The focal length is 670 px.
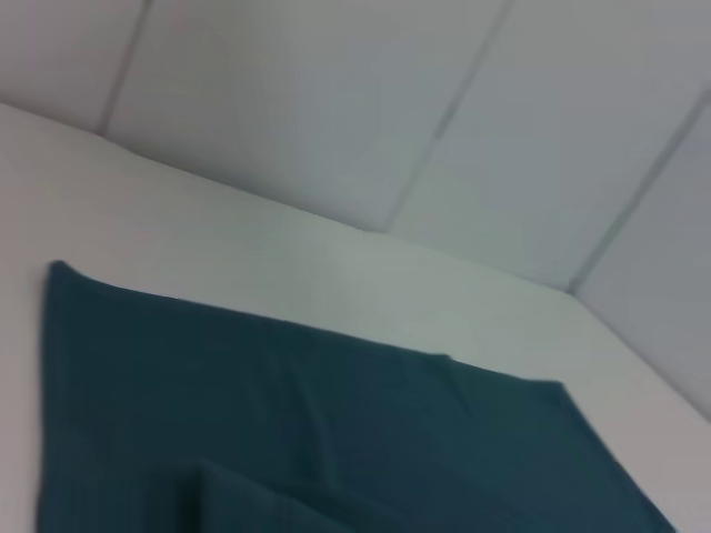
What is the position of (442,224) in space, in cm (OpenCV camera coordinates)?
(13.9, -6.8, 99.8)

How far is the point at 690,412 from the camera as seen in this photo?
0.908 metres

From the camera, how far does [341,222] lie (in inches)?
36.90

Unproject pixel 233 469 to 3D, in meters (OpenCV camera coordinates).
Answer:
(-0.069, 0.120, 0.411)

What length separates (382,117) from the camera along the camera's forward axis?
2.890ft

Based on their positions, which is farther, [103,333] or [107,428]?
[103,333]

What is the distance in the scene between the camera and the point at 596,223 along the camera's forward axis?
3.589 ft

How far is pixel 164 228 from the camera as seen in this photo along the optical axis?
661 mm

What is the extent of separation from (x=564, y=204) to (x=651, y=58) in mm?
236

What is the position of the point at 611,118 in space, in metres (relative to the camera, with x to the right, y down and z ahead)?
(0.383, -0.223, 0.995)

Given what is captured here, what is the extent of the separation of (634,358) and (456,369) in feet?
1.494

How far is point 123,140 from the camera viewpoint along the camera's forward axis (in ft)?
2.629

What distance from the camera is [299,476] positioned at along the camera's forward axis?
17.01 inches

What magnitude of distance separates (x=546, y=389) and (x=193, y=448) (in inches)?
17.71

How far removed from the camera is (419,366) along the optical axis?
2.122ft

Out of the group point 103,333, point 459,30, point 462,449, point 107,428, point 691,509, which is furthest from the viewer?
point 459,30

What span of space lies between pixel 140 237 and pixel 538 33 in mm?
584

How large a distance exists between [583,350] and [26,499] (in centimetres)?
76.4

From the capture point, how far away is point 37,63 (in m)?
0.735

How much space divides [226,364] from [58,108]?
0.430 metres

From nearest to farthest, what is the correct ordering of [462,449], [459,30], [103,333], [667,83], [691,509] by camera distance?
[103,333] < [462,449] < [691,509] < [459,30] < [667,83]

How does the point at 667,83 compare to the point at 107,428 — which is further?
the point at 667,83

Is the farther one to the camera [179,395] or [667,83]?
[667,83]
